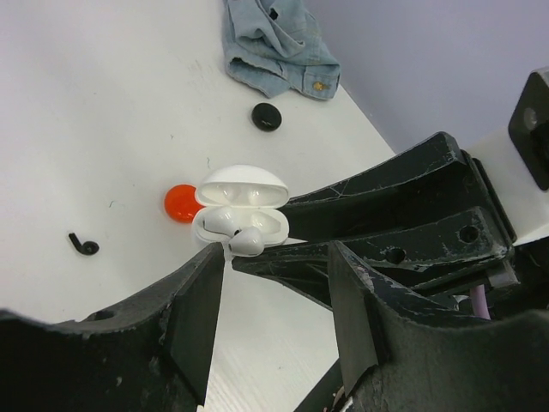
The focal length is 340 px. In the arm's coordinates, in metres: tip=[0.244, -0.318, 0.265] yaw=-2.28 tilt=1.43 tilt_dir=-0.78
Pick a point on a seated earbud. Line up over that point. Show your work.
Seated earbud: at (246, 245)
Going straight down, the gripper lands at: (256, 264)
Error right in the picture ~ -0.008 m
Error up in the picture ~ 0.006 m
Picture right, in the arm's axes = (cos(yaw), sin(yaw)) = (cos(-2.28), sin(-2.28)) = (-0.651, -0.759)
Picture up, in the arm's axes = (-sin(yaw), cos(yaw)) = (0.759, -0.651)
Move = error right * picture right + error up * picture up = -0.008 * (-0.651, -0.759) + 0.006 * (0.759, -0.651) = (0.010, 0.002) m
Target = tip + move = (0.244, -0.318) + (0.010, 0.002) = (0.254, -0.316) m
Length of the move = sqrt(0.010**2 + 0.002**2) = 0.010 m
Lined up already (within 0.02 m)? 0.010 < 0.02, so yes
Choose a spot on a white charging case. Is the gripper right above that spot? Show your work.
White charging case: at (250, 189)
Going straight down, the gripper lands at: (256, 264)
Error right in the picture ~ -0.010 m
Error up in the picture ~ 0.031 m
Picture right, in the arm's axes = (cos(yaw), sin(yaw)) = (cos(-2.28), sin(-2.28)) = (-0.651, -0.759)
Picture up, in the arm's axes = (-sin(yaw), cos(yaw)) = (0.759, -0.651)
Move = error right * picture right + error up * picture up = -0.010 * (-0.651, -0.759) + 0.031 * (0.759, -0.651) = (0.030, -0.013) m
Target = tip + move = (0.244, -0.318) + (0.030, -0.013) = (0.274, -0.331) m
Length of the move = sqrt(0.030**2 + (-0.013)**2) = 0.033 m
Lined up (within 0.02 m)? 0.033 >= 0.02, so no
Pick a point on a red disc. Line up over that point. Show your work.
Red disc: at (182, 206)
Going straight down, the gripper lands at: (256, 264)
Error right in the picture ~ -0.013 m
Error up in the picture ~ 0.141 m
Picture right, in the arm's axes = (cos(yaw), sin(yaw)) = (cos(-2.28), sin(-2.28)) = (-0.651, -0.759)
Picture up, in the arm's axes = (-sin(yaw), cos(yaw)) = (0.759, -0.651)
Move = error right * picture right + error up * picture up = -0.013 * (-0.651, -0.759) + 0.141 * (0.759, -0.651) = (0.115, -0.082) m
Target = tip + move = (0.244, -0.318) + (0.115, -0.082) = (0.359, -0.400) m
Length of the move = sqrt(0.115**2 + (-0.082)**2) = 0.141 m
Lined up already (within 0.02 m)? 0.141 >= 0.02, so no
